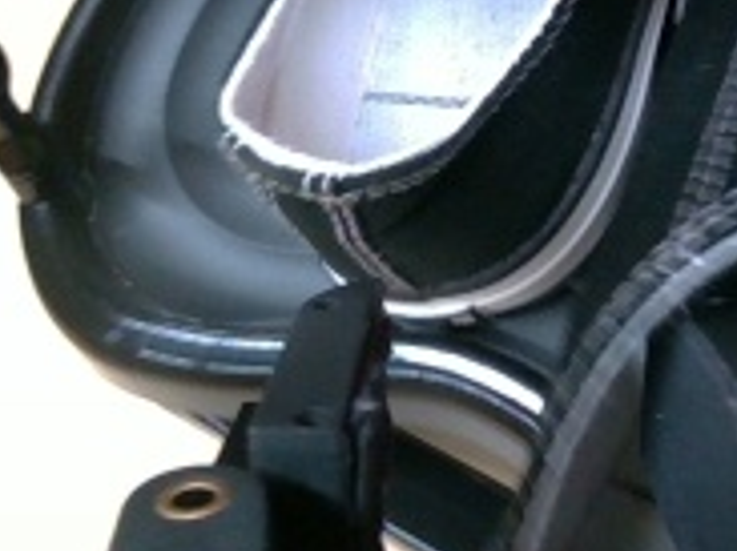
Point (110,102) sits 24.2cm from the camera.
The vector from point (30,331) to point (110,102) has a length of 13.3cm.
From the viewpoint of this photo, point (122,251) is 22.4cm away.
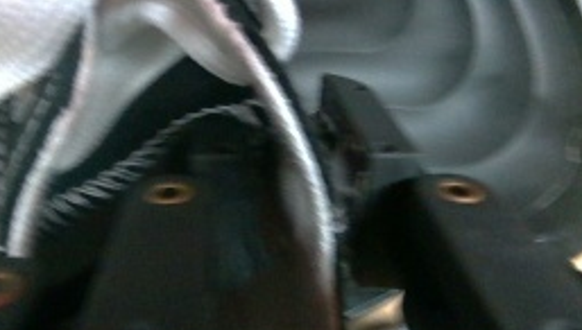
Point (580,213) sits 18.5cm from the camera.
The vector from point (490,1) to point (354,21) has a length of 5.2cm.
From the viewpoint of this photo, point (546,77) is 19.1cm away.
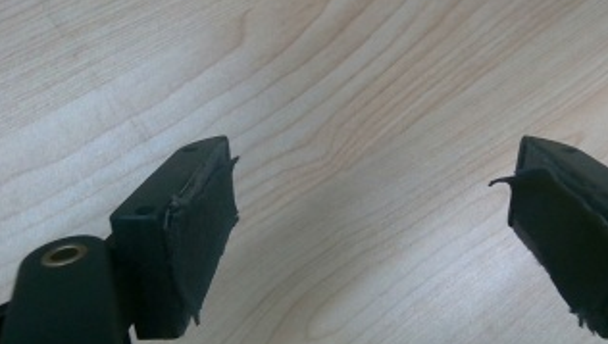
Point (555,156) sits 8.5cm from the camera.
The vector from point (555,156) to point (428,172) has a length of 9.1cm.
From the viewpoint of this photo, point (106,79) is 18.0cm away.
